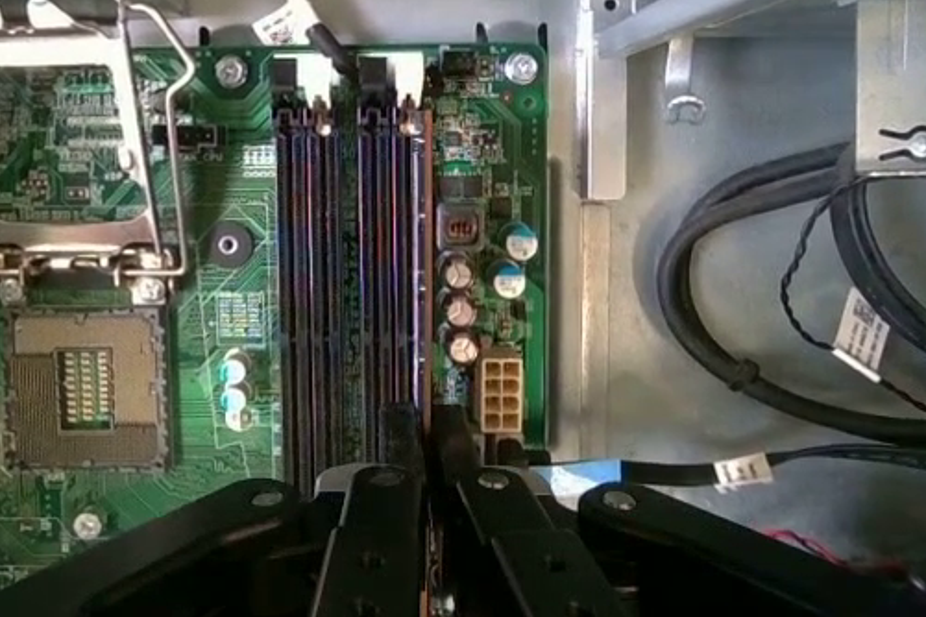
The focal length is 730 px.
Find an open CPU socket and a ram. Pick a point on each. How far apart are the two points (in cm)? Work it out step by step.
Open CPU socket: at (85, 387), depth ~ 18.6 cm
Ram: at (424, 285), depth ~ 17.4 cm
Difference in the image plane ~ 9.0 cm
Depth difference = 18.6 - 17.4 = 1.2 cm
Straight-line distance = sqrt(difference in the image plane**2 + depth difference**2) = sqrt(9.0**2 + 1.2**2) = 9.1 cm
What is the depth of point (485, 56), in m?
0.182
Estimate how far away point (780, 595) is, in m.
0.082
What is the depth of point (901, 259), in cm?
19.5
